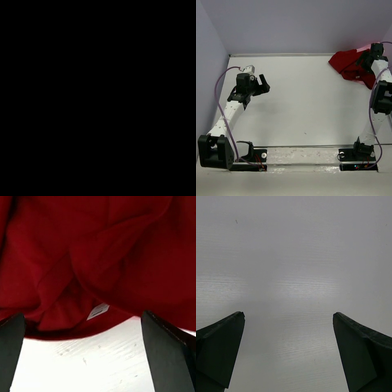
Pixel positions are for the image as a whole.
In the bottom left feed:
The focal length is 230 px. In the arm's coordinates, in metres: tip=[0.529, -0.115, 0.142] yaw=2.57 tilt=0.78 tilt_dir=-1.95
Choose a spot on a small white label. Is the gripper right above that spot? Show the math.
Small white label: pixel (98, 311)
Going straight down, the gripper lands at: (98, 300)
Error right in the picture ~ -0.003 m
Error up in the picture ~ -0.015 m
Picture right, in the arm's axes = (cos(yaw), sin(yaw)) = (cos(2.57), sin(2.57)) = (-0.841, 0.541)
Picture up, in the arm's axes = (-sin(yaw), cos(yaw)) = (-0.541, -0.841)
Move = error right * picture right + error up * picture up = -0.003 * (-0.841, 0.541) + (-0.015) * (-0.541, -0.841) = (0.011, 0.011) m
New position = tip + move = (0.529, -0.115) + (0.011, 0.011) = (0.540, -0.104) m
Distance to move = sqrt(0.011**2 + 0.011**2) = 0.016 m
Lined up (within 0.02 m)? 0.016 < 0.02, so yes
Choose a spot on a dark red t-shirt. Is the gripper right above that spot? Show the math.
Dark red t-shirt: pixel (96, 228)
Going straight down, the gripper lands at: (98, 300)
Error right in the picture ~ 0.001 m
Error up in the picture ~ 0.064 m
Picture right, in the arm's axes = (cos(yaw), sin(yaw)) = (cos(2.57), sin(2.57)) = (-0.841, 0.541)
Picture up, in the arm's axes = (-sin(yaw), cos(yaw)) = (-0.541, -0.841)
Move = error right * picture right + error up * picture up = 0.001 * (-0.841, 0.541) + 0.064 * (-0.541, -0.841) = (-0.035, -0.053) m
New position = tip + move = (0.529, -0.115) + (-0.035, -0.053) = (0.494, -0.168) m
Distance to move = sqrt((-0.035)**2 + (-0.053)**2) = 0.064 m
Lined up (within 0.02 m)? 0.064 >= 0.02, so no
